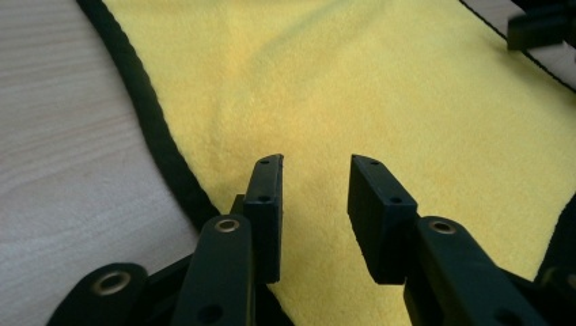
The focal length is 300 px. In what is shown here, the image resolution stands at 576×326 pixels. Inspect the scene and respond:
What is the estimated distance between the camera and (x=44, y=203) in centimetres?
10.0

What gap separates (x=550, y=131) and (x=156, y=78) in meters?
0.31

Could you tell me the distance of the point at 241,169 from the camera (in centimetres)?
13.2

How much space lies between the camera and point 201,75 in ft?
0.50

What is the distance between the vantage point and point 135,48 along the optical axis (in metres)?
0.15

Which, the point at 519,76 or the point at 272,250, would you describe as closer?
the point at 272,250

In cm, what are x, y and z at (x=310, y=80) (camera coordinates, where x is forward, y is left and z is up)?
(17.9, -1.3, 5.0)

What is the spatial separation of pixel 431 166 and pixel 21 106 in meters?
0.20

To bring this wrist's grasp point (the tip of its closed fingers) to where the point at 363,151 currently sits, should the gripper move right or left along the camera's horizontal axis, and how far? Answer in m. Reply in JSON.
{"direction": "right", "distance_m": 0.032}

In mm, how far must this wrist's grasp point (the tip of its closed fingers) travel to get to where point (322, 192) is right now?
28

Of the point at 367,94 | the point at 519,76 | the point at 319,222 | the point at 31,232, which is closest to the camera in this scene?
the point at 31,232

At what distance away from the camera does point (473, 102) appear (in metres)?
0.23

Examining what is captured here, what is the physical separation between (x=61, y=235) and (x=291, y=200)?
3.36 inches

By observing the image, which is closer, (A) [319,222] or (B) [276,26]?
(A) [319,222]

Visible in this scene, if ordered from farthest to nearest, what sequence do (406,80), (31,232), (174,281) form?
(406,80), (31,232), (174,281)

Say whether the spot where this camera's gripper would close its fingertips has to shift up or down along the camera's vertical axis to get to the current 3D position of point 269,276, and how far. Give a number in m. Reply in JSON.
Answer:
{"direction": "down", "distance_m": 0.023}

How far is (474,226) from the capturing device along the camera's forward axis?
0.551ft

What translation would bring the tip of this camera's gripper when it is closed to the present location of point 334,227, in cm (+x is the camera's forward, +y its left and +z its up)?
(1.6, -1.1, -2.1)

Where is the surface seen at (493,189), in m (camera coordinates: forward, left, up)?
(0.189, -0.132, -0.017)

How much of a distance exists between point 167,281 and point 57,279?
5.5cm

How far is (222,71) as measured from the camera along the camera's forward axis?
15.9 centimetres

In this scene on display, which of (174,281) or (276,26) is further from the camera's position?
(276,26)

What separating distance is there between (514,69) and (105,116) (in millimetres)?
359

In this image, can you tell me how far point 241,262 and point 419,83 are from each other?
0.689 feet

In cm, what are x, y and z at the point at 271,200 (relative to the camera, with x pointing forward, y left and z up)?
(7.6, 0.4, -0.9)

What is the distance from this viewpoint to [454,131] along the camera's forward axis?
0.20 metres

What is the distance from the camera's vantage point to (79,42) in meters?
0.14
